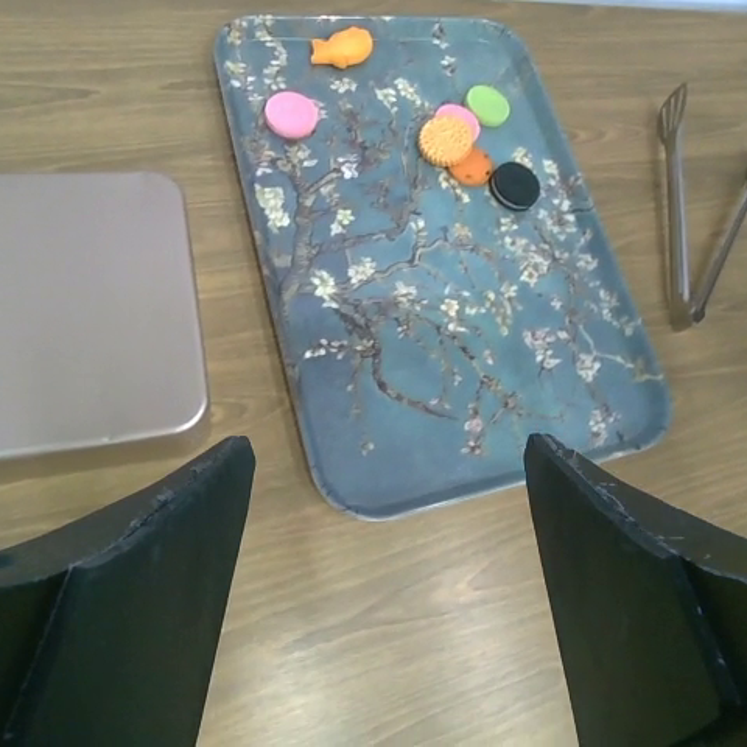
Question: Approaching the orange cookie at column 445, row 136 to sweep it apart from the round pink cookie at column 290, row 112: come at it from the left or right, in camera terms?
Answer: left

Question: If a laser pointer held at the orange cookie at column 445, row 136 put its dot on the round pink cookie at column 290, row 112, in which direction across the image was it shining, right or left?
Answer: left

